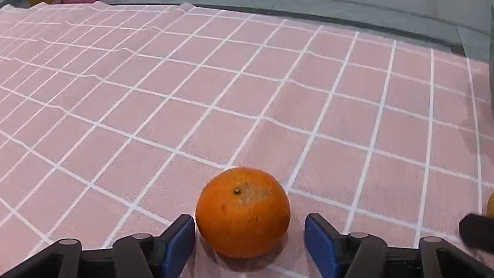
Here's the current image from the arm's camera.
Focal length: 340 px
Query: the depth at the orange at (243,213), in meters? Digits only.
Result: 0.136
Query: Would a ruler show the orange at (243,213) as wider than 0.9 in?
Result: Yes
